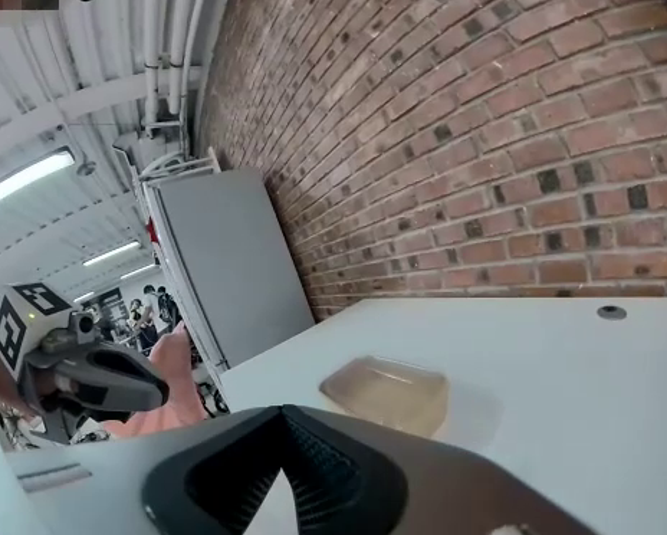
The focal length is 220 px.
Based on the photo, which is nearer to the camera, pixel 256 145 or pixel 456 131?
pixel 456 131

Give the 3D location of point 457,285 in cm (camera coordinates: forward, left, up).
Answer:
(57.5, -34.1, -4.1)

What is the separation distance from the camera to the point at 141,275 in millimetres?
3177

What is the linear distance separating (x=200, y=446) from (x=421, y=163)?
662mm

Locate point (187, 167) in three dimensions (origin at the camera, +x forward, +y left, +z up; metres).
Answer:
(1.326, 1.022, 0.780)

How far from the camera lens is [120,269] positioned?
9.861 ft

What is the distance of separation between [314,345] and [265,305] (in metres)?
0.468

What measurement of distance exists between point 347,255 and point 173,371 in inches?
42.68

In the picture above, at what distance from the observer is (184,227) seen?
78.2 cm

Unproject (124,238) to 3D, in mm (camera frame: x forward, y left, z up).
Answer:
(3100, 4035, 762)

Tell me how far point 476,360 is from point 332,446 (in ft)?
1.157

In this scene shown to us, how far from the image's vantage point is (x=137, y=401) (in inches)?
4.46

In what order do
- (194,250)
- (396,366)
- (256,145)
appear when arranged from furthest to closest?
(256,145), (194,250), (396,366)

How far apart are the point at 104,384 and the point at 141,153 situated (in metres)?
2.615

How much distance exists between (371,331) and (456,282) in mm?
270

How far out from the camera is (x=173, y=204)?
0.765m

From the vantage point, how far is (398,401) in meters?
0.268

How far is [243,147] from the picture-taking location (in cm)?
121.6

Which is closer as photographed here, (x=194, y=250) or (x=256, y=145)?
(x=194, y=250)

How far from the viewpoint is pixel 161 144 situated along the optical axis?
1.676 m

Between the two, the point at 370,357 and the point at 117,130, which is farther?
the point at 117,130

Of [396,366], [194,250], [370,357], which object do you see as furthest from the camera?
[194,250]

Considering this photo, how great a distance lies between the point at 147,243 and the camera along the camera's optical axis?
3.407m
